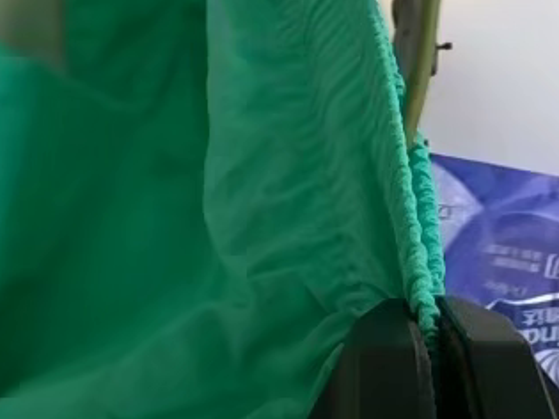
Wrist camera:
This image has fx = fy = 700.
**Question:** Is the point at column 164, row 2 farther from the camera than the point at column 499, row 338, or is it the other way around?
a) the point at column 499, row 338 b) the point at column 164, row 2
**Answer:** b

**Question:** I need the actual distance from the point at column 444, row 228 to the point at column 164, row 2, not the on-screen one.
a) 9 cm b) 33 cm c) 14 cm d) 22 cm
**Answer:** b

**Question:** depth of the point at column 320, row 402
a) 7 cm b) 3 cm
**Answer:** a

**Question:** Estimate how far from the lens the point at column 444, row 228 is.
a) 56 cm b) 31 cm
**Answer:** a

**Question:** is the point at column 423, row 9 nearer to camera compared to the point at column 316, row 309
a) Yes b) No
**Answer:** b

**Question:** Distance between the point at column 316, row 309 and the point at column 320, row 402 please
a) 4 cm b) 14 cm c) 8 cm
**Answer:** a

